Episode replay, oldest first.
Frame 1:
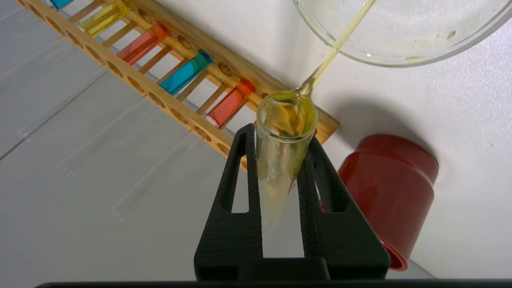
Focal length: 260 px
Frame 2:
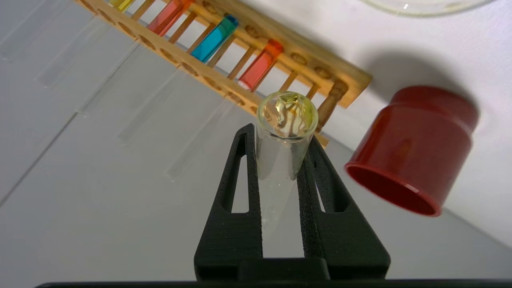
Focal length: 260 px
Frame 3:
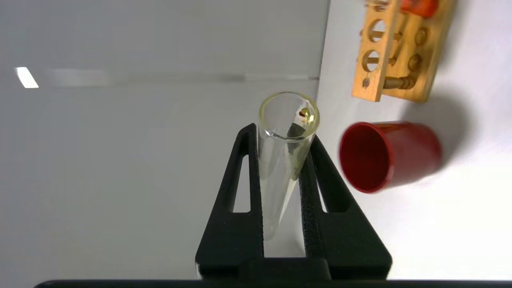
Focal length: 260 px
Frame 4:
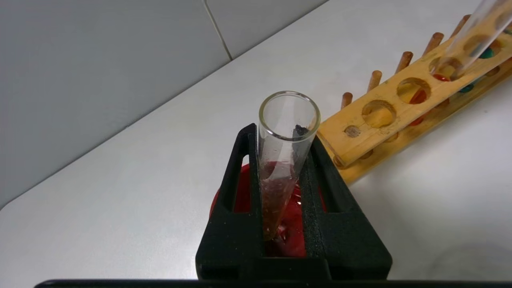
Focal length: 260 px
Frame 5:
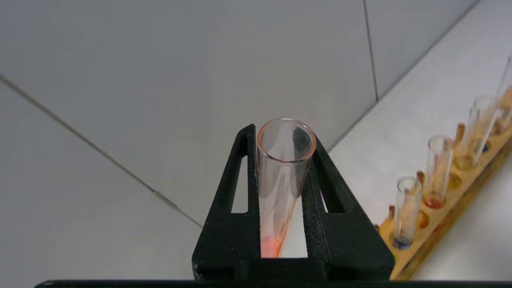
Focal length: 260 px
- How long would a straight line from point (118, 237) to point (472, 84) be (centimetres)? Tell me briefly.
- Approximately 59.5 centimetres.
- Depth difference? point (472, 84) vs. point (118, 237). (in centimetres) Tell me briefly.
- My estimate is 13.3 centimetres.
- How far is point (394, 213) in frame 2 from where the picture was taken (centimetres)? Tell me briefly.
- Approximately 43.0 centimetres.
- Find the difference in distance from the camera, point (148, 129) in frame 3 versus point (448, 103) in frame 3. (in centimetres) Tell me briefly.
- By about 12.3 centimetres.
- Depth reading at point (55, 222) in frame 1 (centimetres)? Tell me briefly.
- About 38.2 centimetres from the camera.
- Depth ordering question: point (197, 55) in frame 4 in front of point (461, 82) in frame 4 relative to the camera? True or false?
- False.
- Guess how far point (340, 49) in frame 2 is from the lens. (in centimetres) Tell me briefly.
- Depth: 23.9 centimetres.
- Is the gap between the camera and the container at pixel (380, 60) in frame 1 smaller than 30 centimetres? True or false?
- True.
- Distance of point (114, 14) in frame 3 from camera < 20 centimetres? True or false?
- False.
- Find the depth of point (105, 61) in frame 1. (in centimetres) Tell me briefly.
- Roughly 25.8 centimetres.
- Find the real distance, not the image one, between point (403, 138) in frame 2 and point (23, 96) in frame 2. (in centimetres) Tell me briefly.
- I get 60.0 centimetres.
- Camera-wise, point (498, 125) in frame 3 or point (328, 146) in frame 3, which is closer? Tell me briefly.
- point (498, 125) in frame 3
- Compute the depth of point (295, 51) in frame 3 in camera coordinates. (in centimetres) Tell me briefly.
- Depth: 45.0 centimetres.
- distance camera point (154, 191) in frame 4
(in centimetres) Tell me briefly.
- It's roughly 29.5 centimetres from the lens.
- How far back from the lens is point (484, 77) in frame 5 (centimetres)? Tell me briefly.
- Looks like 43.9 centimetres.
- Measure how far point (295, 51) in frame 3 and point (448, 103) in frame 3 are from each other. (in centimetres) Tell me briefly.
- 24.9 centimetres
